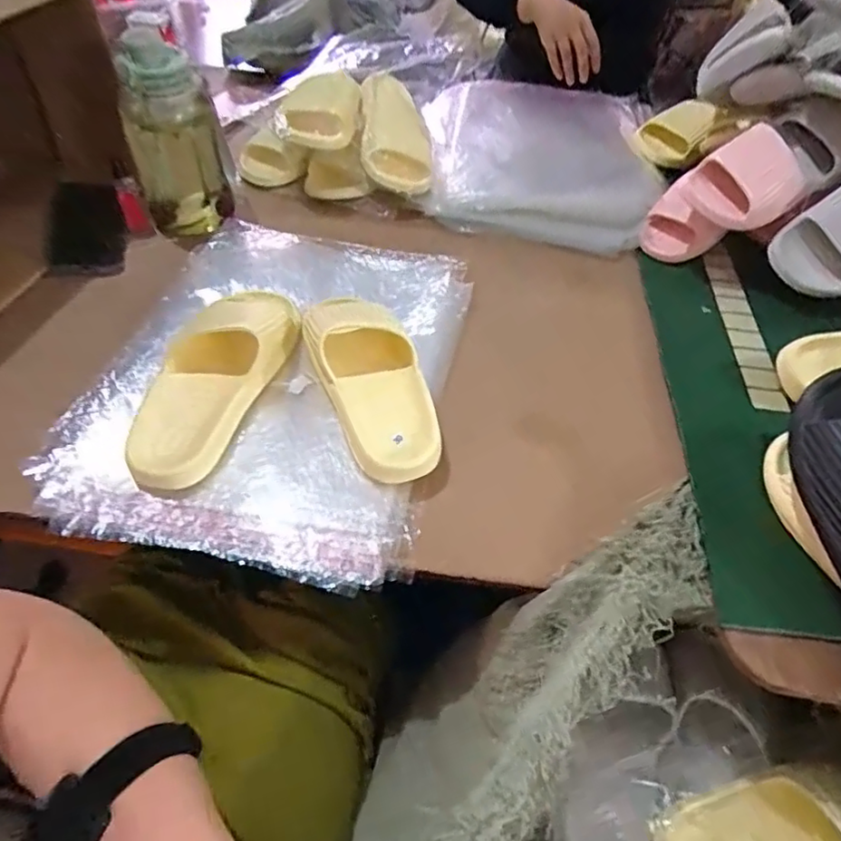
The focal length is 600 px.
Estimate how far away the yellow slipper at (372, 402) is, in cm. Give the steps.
Opposite edges: (334, 299), (415, 480)
Real span parallel to the image plane ≈ 19.0 cm
Span in pixels = √((415 − 334)² + (480 − 299)²) = 198 px
Distance from the camera = focal length × real span ÷ span in pixels = 600 × 19.0 ÷ 198 = 57.6 cm
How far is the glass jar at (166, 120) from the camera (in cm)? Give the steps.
Opposite edges: (142, 26), (201, 238)
Real span parallel to the image plane ≈ 26.0 cm
Span in pixels = √((201 − 142)² + (238 − 26)²) = 220 px
Distance from the camera = focal length × real span ÷ span in pixels = 600 × 26.0 ÷ 220 = 70.9 cm
